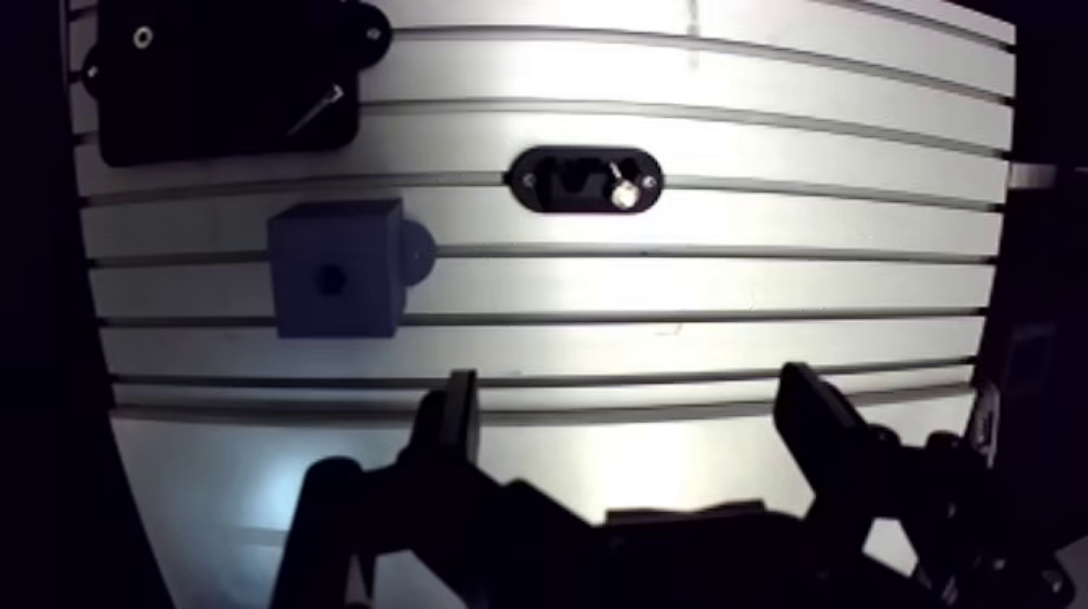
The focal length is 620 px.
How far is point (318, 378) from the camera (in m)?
0.46
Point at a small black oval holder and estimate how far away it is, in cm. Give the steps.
Pixel: (551, 175)
Endpoints: (504, 179), (664, 179)
Span in the image = 664 − 504 = 160 px
True span ≈ 10.9 cm
Depth = focal length × true span / span in the image = 620 × 10.9 / 160 = 42.2 cm
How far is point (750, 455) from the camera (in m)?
0.48
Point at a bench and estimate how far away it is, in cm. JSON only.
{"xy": [731, 308], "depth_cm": 45.6}
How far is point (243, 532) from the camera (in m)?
0.48
